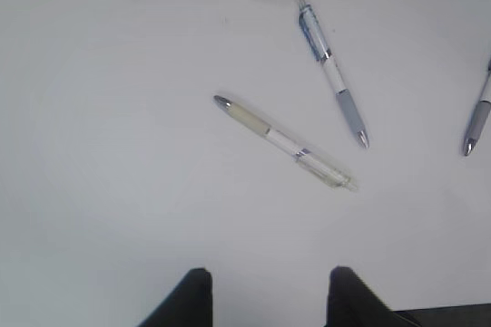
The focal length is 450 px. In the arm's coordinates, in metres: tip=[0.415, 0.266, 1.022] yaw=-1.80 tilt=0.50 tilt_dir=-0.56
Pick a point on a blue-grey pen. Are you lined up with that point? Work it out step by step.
Blue-grey pen: at (308, 20)
Going straight down, the gripper lands at: (212, 251)
Offset right in the picture ≈ 0.079 m
Offset up in the picture ≈ 0.202 m
Picture right, in the arm's axes = (cos(yaw), sin(yaw)) = (cos(-1.80), sin(-1.80)) = (-0.227, -0.974)
Picture up, in the arm's axes = (-sin(yaw), cos(yaw)) = (0.974, -0.227)
Move = offset right × picture right + offset up × picture up = 0.079 × (-0.227, -0.974) + 0.202 × (0.974, -0.227) = (0.179, -0.123) m
New position = tip + move = (0.415, 0.266) + (0.179, -0.123) = (0.594, 0.143) m
Distance to move = √(0.179² + (-0.123)²) = 0.217 m
Lined up (within 0.02 m)? 0.217 ≥ 0.02, so no
